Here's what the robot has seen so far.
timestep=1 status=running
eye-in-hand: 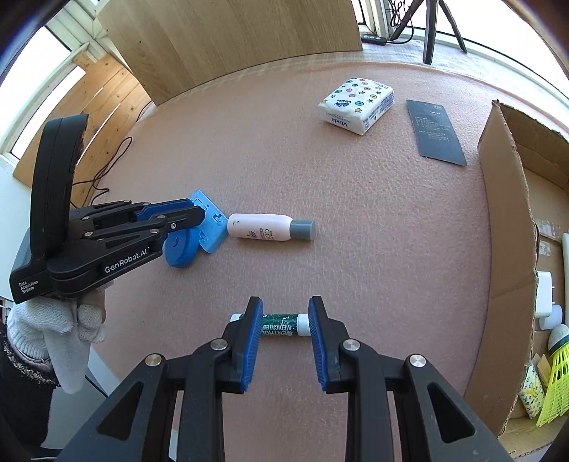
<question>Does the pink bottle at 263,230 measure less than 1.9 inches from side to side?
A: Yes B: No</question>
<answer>A: Yes</answer>
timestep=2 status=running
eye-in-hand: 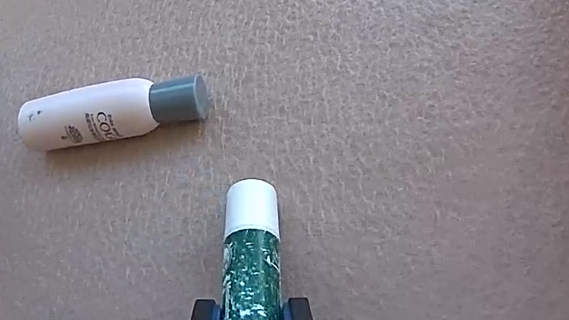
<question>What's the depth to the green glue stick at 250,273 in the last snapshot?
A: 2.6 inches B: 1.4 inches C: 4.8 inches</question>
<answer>C: 4.8 inches</answer>
